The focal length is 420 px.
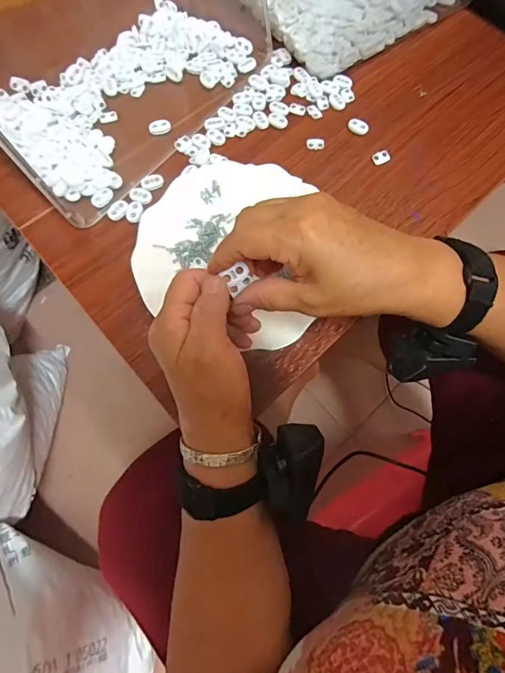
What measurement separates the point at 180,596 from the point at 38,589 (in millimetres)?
428

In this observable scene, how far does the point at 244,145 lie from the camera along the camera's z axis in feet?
1.417

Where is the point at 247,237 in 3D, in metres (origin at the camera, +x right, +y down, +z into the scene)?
(-0.002, -0.061, 0.249)

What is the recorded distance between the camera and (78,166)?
16.04 inches

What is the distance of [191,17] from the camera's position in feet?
1.512

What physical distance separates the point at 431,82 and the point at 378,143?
0.112 metres

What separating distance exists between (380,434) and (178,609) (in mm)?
647

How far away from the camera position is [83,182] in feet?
1.328

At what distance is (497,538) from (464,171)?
0.350 meters

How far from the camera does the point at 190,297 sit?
276 mm

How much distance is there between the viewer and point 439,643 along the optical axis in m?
0.223

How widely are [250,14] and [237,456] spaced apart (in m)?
0.505

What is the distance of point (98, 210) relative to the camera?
40.7cm

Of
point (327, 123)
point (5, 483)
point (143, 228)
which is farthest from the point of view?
point (5, 483)

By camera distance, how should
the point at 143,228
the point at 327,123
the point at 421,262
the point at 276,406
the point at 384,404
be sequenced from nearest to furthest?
the point at 421,262
the point at 143,228
the point at 327,123
the point at 276,406
the point at 384,404

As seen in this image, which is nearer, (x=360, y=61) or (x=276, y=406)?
(x=360, y=61)

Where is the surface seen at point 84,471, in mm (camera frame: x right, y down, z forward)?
(-327, 259, 878)

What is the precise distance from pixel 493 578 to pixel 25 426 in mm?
676

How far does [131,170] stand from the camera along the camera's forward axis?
0.421 meters

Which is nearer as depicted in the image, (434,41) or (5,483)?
(434,41)

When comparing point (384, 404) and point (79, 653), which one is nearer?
point (79, 653)

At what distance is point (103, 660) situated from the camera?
2.204ft

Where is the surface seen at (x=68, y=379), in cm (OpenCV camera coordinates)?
(-37.8, 8.3, 91.1)
